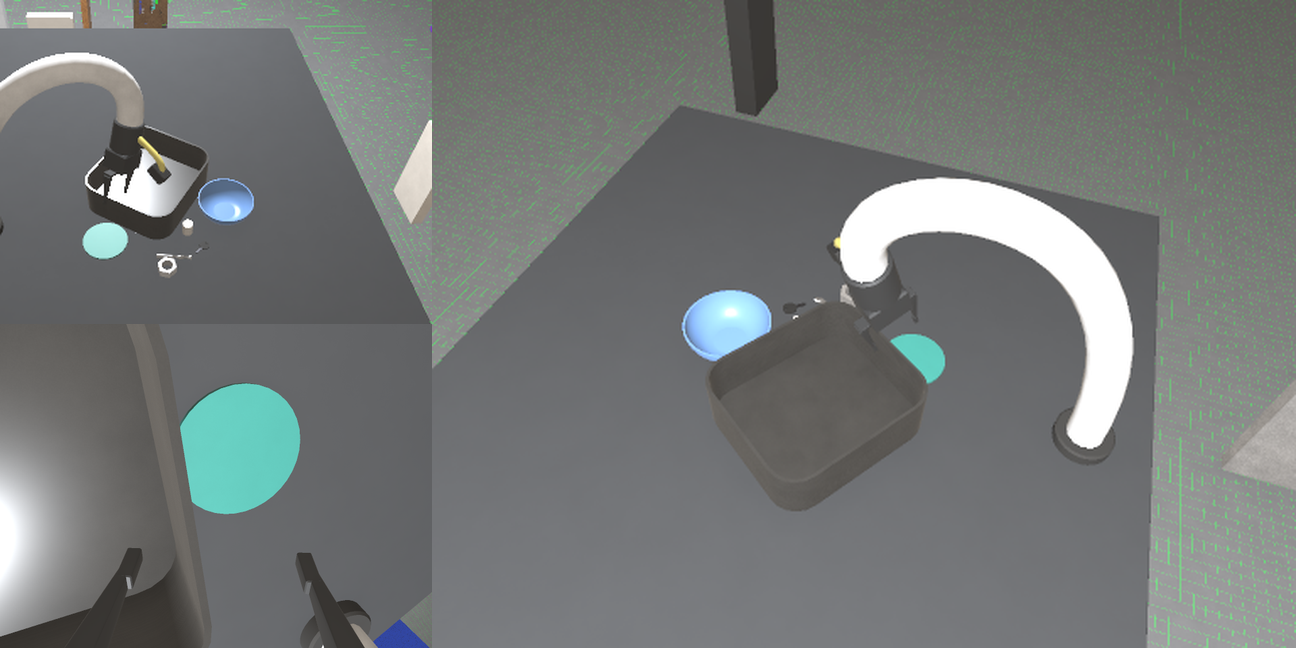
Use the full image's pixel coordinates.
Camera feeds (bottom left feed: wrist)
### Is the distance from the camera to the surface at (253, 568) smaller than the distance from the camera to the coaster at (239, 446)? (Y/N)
N

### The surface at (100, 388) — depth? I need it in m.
0.179 metres

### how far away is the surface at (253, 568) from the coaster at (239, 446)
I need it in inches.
5.1 inches

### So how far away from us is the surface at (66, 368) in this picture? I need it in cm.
16.9 centimetres

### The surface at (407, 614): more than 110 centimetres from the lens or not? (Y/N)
Y

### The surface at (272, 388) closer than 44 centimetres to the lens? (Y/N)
Y

